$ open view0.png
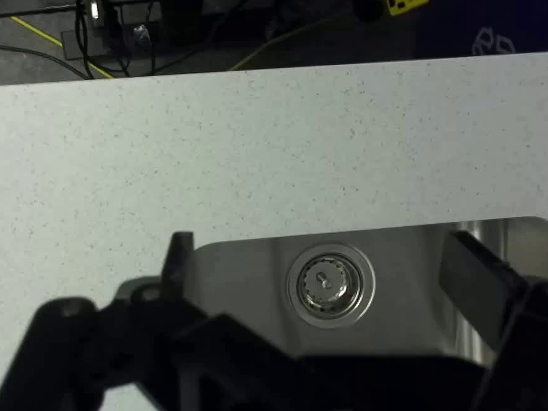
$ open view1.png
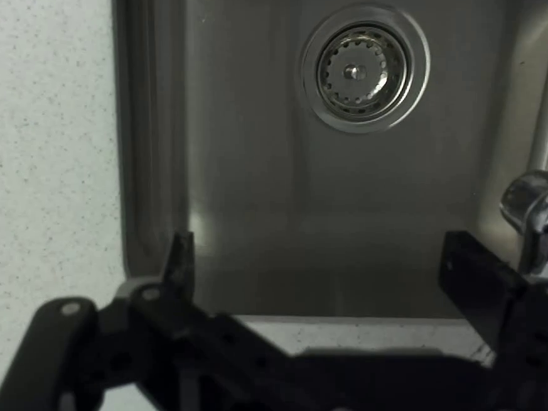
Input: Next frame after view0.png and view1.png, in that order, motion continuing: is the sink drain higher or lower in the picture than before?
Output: higher
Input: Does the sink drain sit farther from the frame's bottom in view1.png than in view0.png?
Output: yes
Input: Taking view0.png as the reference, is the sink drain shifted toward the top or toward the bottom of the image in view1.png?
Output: toward the top
